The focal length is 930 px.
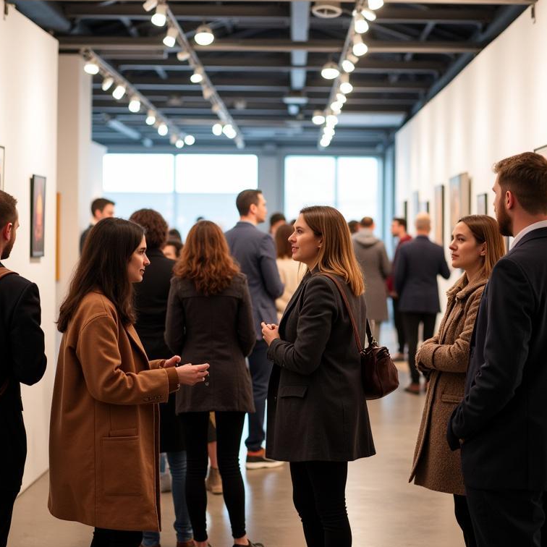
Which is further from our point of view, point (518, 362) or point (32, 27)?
point (32, 27)

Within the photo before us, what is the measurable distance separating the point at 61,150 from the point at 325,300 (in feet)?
21.7

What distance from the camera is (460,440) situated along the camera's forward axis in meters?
2.97

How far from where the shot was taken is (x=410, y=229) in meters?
15.1

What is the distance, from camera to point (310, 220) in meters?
3.59

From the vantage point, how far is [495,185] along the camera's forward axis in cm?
294

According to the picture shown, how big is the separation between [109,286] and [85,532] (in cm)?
234

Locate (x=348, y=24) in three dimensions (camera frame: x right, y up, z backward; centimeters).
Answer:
(93, 308, -1147)

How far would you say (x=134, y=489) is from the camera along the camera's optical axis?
3059 millimetres

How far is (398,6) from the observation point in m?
10.4

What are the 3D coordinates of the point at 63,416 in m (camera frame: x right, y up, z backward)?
(-0.69, -0.47, -3.05)

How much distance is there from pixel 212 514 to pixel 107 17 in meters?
5.73

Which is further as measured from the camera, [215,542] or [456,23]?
[456,23]

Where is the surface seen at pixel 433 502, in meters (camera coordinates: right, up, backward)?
(0.96, -1.37, -5.65)

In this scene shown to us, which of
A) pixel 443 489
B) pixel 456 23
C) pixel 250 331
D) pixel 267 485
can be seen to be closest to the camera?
pixel 443 489

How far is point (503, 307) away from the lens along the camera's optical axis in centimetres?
267

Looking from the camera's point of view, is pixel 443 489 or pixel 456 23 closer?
pixel 443 489

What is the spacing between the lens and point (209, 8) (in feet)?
30.4

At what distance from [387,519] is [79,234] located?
5.16m

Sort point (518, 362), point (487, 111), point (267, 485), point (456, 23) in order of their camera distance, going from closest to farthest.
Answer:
point (518, 362) < point (267, 485) < point (487, 111) < point (456, 23)

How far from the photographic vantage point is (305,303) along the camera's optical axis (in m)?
3.48

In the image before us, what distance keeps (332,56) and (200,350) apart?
9103 millimetres

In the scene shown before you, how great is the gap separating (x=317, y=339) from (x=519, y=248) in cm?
91
